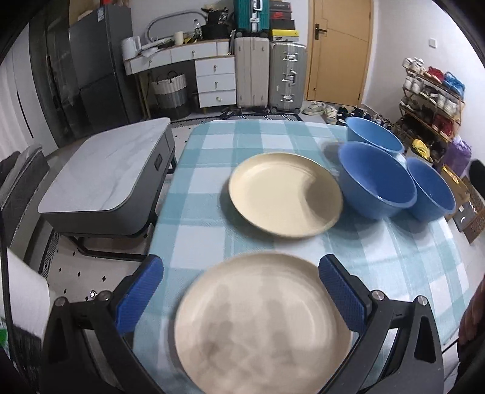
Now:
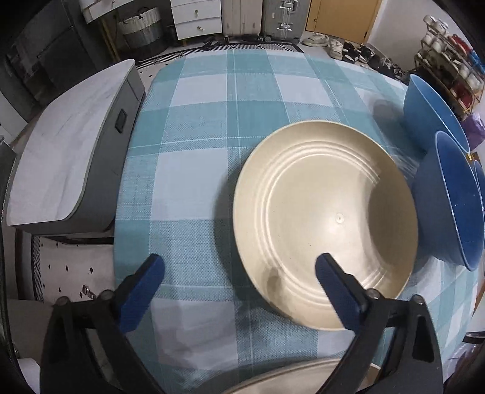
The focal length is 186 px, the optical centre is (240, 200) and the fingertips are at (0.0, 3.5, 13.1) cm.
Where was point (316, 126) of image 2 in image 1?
[278, 155]
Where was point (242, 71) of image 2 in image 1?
[242, 133]
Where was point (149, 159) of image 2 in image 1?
[188, 170]
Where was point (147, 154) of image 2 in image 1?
[187, 168]
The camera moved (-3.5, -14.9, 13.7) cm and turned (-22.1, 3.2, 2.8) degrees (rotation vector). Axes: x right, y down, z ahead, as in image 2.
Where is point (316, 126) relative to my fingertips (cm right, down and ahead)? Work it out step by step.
In image 1: (278, 155)
Lens distortion: too large to triangulate
Depth by eye ≈ 16.6 cm
Right of the camera ≈ 7.6 cm
Down from the camera ≈ -7.5 cm
Offset = (right, down, depth) − fingertips = (7.6, -7.5, 16.6) − (0.0, 3.5, 13.1) = (7.6, -11.0, 3.5) cm
If I closed now, would that point be between the fingertips? no
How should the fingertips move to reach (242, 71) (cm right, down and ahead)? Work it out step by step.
In image 1: (242, 133)
Lens distortion: too large to triangulate
Depth by eye ≈ 23.3 cm
Right of the camera ≈ 0.2 cm
Down from the camera ≈ -19.6 cm
Offset = (right, down, depth) − fingertips = (0.2, -19.6, 23.3) − (0.0, 3.5, 13.1) = (0.2, -23.1, 10.2) cm
If I closed now, would that point be between the fingertips? no
